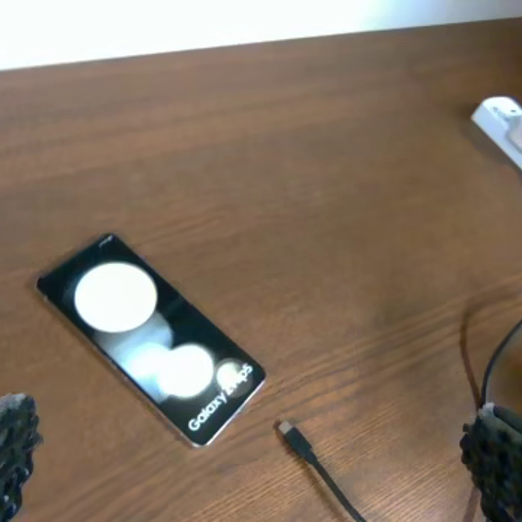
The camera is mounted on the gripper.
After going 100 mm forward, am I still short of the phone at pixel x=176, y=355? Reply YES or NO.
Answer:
YES
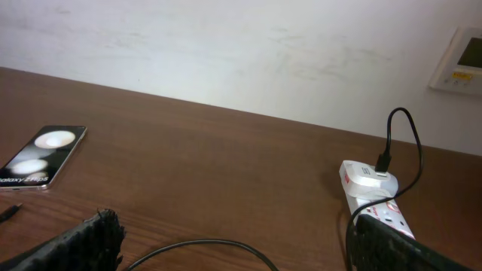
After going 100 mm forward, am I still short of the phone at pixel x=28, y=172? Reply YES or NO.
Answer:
YES
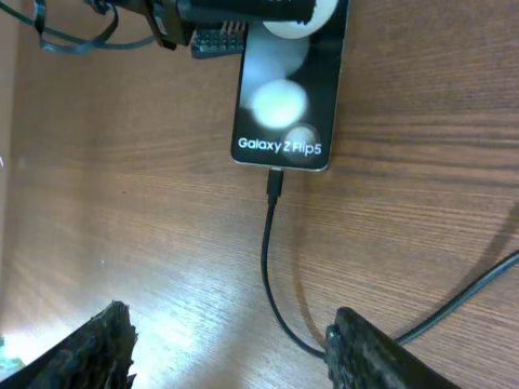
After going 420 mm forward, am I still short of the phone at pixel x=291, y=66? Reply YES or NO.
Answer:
NO
